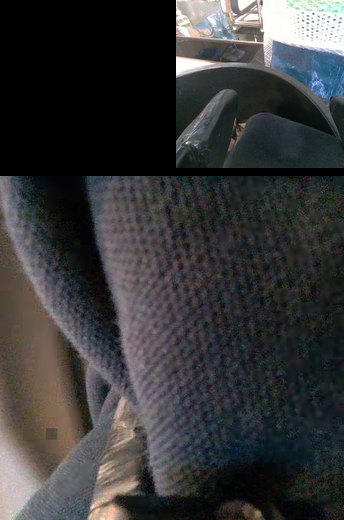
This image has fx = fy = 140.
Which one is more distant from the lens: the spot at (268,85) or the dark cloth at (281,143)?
the spot at (268,85)
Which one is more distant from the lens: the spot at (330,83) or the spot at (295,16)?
the spot at (330,83)
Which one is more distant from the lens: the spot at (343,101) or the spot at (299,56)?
the spot at (299,56)
